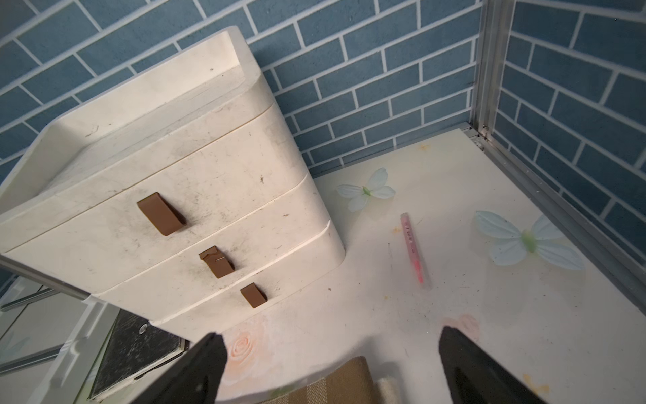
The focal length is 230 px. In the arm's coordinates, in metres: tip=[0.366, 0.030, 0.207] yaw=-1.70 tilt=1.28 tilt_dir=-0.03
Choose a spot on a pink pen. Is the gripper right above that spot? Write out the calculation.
Pink pen: pixel (412, 247)
Spot straight below the gripper: below the image
Gap right in the image ≈ 0.062 m
Gap up in the image ≈ 0.163 m
Image right, in the arm's axes = (cos(yaw), sin(yaw)) = (cos(-1.70), sin(-1.70)) = (-0.129, -0.992)
Image up, in the arm's axes = (-sin(yaw), cos(yaw)) = (0.992, -0.129)
Move = gap right × image right + gap up × image up = 0.062 × (-0.129, -0.992) + 0.163 × (0.992, -0.129) = (0.154, -0.083) m
Target = tip + move = (0.366, 0.030) + (0.154, -0.083) = (0.520, -0.053) m
Length of the move = √(0.154² + (-0.083)²) = 0.175 m
Lined up (within 0.02 m)? 0.175 ≥ 0.02, so no
